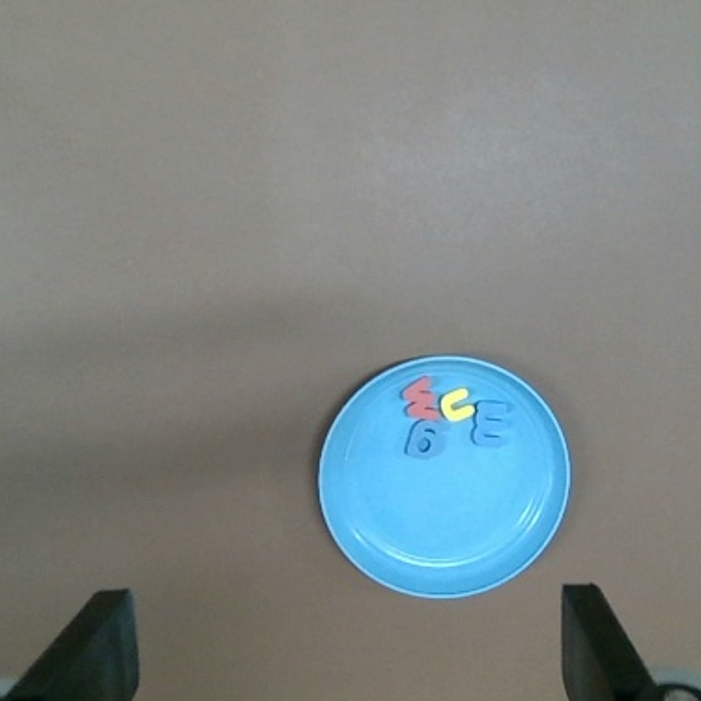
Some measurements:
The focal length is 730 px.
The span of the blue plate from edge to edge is 20 cm.
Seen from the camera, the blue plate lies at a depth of 58 cm.
